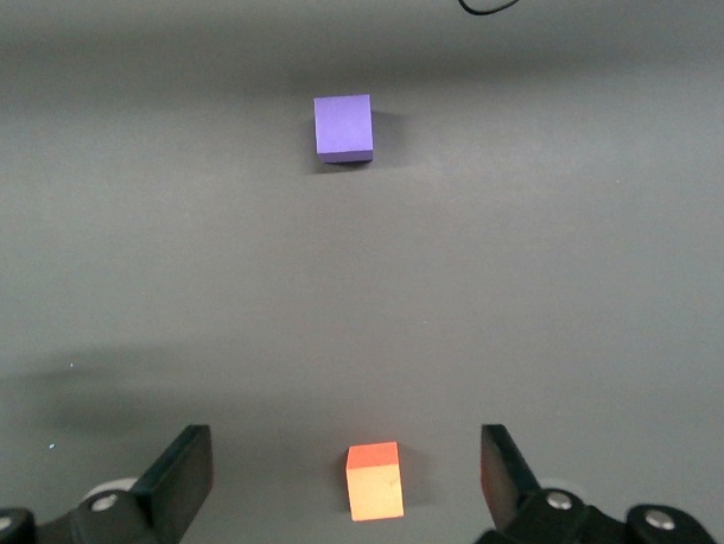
(1) How far back from the lens is pixel 560,372?
A: 252.3 cm
B: 119.7 cm
C: 27.0 cm
D: 56.8 cm
Solution: D
(2) How much distance separates the camera from pixel 32,417?
A: 59.2 cm
B: 100.0 cm
C: 168.8 cm
D: 35.0 cm
Solution: A
(3) How far does pixel 67,144 lie from the point of view of this shot?
A: 36.2 cm
B: 57.1 cm
Solution: B
(4) Pixel 463,391 — depth?
A: 57.3 cm
B: 117.6 cm
Solution: A
(5) depth of pixel 382,514
A: 52.7 cm
B: 31.9 cm
Solution: A
(6) how far away is pixel 315,428 from the camera in this shot
A: 115.5 cm
B: 58.1 cm
C: 29.3 cm
Solution: B
(7) please estimate depth for pixel 227,241
A: 123.1 cm
B: 57.2 cm
Solution: B
